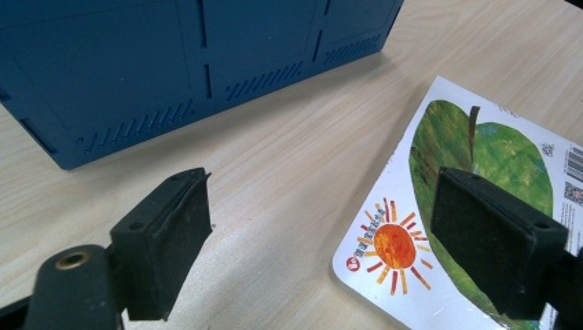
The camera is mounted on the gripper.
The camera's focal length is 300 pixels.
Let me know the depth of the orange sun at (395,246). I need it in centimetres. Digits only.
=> 15.5
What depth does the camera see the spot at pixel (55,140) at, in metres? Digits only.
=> 0.141
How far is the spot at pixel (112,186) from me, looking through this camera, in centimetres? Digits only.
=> 16.0
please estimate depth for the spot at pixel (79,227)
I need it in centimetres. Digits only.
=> 14.6
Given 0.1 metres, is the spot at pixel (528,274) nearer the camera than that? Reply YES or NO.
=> YES.
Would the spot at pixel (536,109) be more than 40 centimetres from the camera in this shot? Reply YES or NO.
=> NO.
